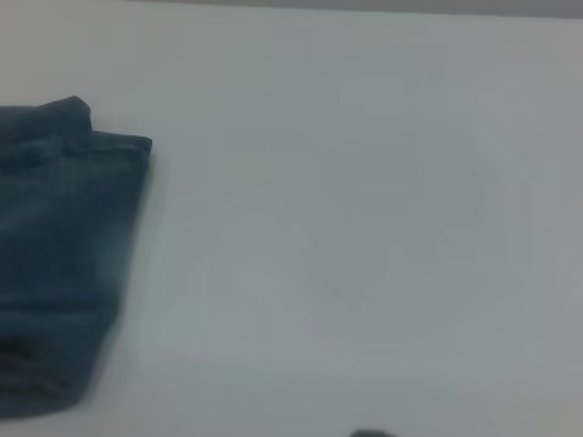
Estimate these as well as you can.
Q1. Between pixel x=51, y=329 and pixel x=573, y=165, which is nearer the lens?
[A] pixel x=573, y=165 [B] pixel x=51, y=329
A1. B

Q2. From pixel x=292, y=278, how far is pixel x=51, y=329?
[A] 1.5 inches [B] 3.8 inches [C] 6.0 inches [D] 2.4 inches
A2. C

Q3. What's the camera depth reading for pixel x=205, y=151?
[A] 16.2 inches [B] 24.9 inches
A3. B

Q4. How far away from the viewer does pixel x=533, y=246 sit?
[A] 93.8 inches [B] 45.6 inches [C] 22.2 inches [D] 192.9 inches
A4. C

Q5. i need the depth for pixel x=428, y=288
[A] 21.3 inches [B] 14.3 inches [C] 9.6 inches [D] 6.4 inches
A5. A

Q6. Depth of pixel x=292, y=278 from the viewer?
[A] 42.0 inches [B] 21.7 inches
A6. B

